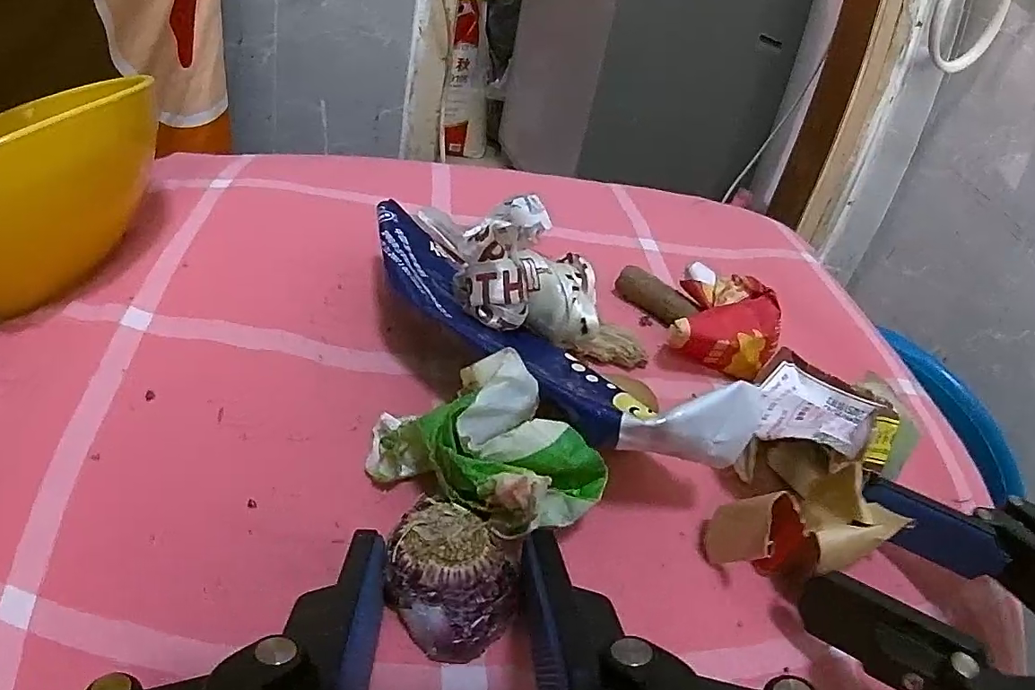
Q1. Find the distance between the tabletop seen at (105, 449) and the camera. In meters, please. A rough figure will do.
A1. Its depth is about 0.13 m.

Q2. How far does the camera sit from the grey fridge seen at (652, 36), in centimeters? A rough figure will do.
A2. The camera is 83 cm from the grey fridge seen at (652, 36).

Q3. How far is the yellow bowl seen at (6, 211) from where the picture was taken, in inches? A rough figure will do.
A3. The camera is 5 in from the yellow bowl seen at (6, 211).

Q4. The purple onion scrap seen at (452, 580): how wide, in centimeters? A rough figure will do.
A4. Somewhere near 3 cm.

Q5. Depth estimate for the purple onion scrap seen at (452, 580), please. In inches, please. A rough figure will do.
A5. 4 in or so.

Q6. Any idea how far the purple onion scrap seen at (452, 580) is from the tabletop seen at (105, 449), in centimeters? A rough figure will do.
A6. I get 10 cm.

